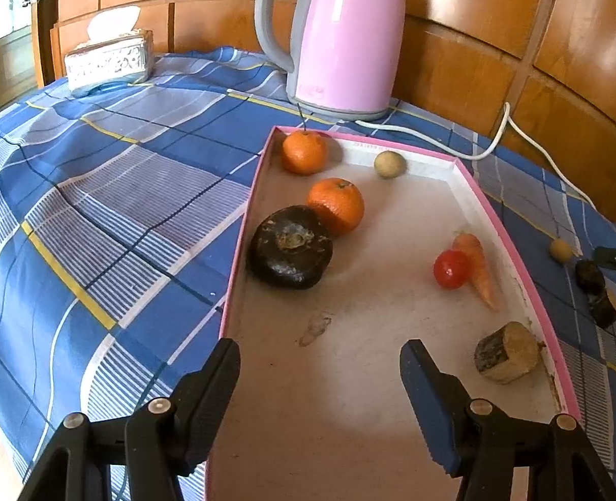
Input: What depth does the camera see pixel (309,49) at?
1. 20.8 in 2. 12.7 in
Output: 2.
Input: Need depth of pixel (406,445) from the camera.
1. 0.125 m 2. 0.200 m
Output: 1.
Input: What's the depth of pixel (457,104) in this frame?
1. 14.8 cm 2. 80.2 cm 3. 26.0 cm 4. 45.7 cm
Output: 4.
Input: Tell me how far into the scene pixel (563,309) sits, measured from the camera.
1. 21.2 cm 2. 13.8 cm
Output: 1.
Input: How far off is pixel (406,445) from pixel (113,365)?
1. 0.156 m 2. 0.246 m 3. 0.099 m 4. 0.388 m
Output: 1.
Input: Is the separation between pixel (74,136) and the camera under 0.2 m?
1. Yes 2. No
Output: 2.
